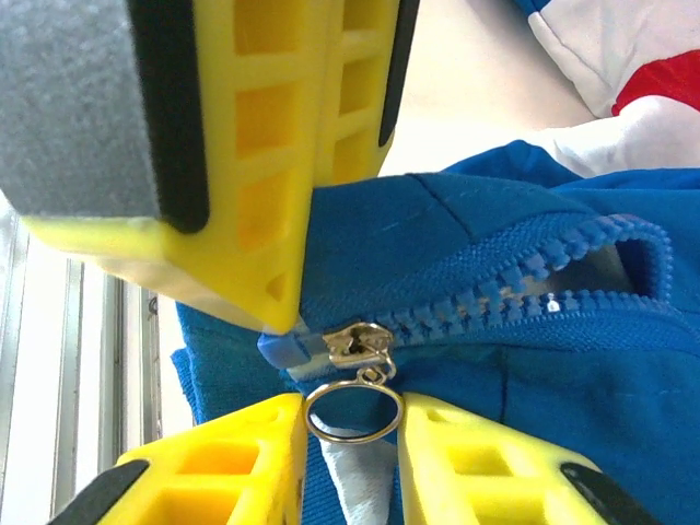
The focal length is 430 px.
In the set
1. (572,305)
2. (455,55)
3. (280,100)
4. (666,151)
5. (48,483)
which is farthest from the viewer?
(455,55)

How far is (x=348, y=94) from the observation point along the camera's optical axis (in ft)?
0.23

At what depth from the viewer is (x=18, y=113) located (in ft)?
0.15

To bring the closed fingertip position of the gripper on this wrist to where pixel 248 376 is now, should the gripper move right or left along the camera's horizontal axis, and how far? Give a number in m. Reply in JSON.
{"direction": "left", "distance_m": 0.025}

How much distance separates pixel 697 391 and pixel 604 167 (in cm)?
17.4

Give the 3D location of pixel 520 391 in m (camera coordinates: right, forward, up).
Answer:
(0.033, 0.082, -0.025)

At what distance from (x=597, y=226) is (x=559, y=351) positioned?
2.5cm

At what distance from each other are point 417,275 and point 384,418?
4.0cm

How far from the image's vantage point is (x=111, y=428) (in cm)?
18.8

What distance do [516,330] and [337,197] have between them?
4.0 cm

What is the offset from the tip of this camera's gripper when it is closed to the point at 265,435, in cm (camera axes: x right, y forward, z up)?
(-1.5, -2.2, 0.5)

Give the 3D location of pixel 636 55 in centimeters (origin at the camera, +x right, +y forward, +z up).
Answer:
(16.7, 24.7, 12.0)

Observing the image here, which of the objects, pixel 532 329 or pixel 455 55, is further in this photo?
pixel 455 55

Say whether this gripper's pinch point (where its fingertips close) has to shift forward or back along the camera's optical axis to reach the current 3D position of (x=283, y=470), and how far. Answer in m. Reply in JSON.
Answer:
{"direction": "back", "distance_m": 0.031}

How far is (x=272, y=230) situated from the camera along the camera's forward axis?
0.202 ft

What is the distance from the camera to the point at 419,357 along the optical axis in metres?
0.08

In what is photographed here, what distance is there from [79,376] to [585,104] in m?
0.31

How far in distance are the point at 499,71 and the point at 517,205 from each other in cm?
23.6

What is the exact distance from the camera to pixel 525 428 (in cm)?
8.2

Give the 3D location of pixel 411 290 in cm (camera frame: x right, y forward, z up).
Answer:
(1.0, 6.9, -0.4)

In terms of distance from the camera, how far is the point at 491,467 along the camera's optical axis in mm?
71

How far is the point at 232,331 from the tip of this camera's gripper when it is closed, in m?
0.03

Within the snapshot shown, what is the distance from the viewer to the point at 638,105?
8.85 inches

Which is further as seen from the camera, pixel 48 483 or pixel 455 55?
pixel 455 55

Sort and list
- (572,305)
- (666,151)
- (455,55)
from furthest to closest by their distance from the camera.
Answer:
(455,55), (666,151), (572,305)

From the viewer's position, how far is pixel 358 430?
96 millimetres

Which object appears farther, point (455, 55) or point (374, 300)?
point (455, 55)
